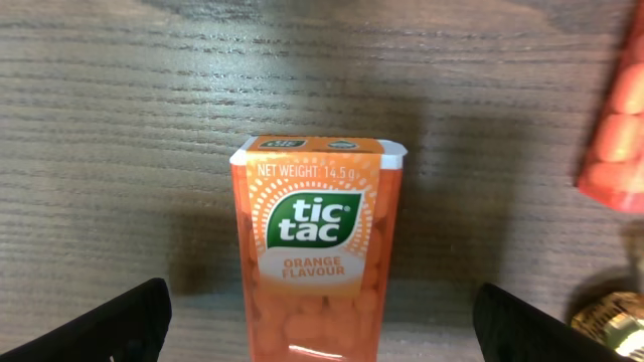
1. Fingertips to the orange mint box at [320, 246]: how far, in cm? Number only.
2.8
